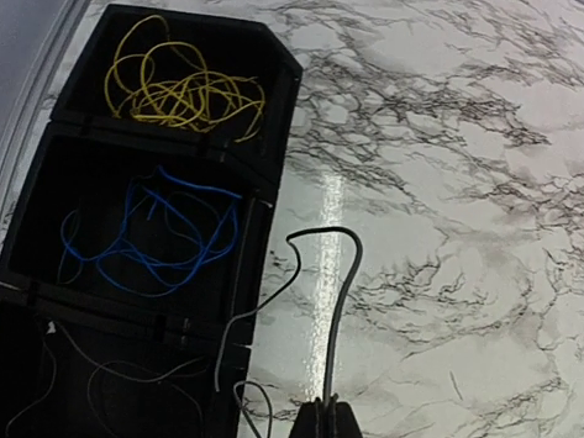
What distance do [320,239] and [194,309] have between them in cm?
11.7

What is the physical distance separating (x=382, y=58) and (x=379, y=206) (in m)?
0.170

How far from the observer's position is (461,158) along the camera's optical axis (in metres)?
0.387

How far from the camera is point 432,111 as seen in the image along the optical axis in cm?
40.0

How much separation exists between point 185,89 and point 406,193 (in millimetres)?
223

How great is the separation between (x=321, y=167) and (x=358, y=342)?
0.505 ft

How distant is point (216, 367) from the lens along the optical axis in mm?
255

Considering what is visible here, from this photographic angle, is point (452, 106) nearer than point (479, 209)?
No

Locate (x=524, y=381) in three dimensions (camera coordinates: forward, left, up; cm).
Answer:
(32.3, -21.1, -15.3)

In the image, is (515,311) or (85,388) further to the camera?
(515,311)

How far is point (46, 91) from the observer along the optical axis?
36.4cm

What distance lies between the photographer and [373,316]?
330 mm

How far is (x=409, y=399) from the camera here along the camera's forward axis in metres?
0.311

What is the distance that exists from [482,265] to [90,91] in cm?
37.3

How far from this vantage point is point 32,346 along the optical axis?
0.895 feet

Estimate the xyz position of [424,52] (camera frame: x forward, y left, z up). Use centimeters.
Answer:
(42.5, -14.7, 18.7)

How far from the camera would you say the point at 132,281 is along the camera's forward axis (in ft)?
1.029

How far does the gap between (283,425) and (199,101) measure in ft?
0.929

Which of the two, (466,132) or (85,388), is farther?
(466,132)

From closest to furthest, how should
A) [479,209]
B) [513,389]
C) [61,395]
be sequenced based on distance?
[61,395], [513,389], [479,209]

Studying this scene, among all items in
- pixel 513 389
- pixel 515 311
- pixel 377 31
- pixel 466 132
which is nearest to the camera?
pixel 513 389

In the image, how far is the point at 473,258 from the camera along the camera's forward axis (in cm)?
35.5

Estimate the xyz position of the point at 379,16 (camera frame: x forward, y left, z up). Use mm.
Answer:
(435, -99, 233)
